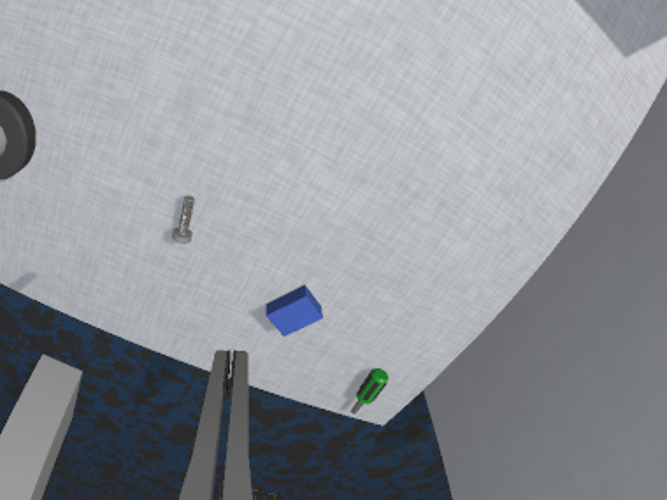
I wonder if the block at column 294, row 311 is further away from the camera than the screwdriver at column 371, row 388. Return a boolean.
False
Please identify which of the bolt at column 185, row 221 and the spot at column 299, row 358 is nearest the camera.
The bolt at column 185, row 221.
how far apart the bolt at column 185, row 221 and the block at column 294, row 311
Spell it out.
Fourteen centimetres.
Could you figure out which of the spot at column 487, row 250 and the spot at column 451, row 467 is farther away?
The spot at column 451, row 467.
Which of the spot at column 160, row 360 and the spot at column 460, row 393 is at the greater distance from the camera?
The spot at column 160, row 360.
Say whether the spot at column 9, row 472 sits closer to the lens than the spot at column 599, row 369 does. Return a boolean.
False
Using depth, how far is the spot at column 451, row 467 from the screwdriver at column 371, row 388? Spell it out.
Twenty-four centimetres.
